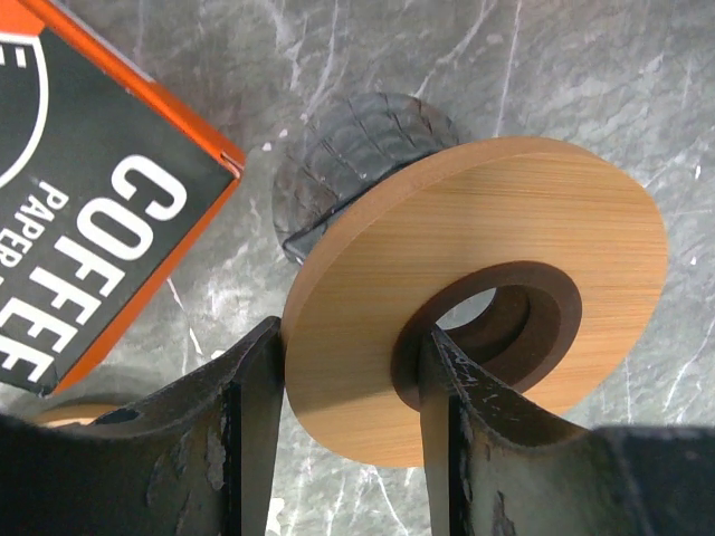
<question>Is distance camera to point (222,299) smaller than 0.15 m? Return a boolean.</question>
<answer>false</answer>
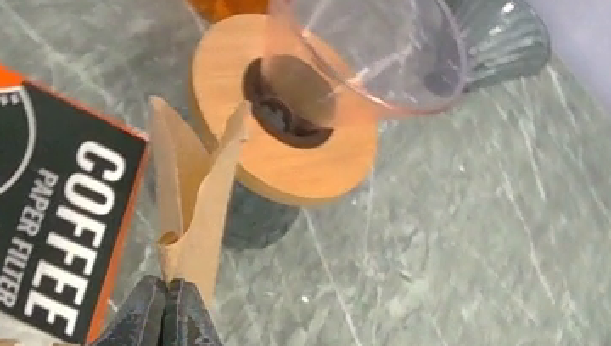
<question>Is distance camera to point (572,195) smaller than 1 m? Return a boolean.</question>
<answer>true</answer>
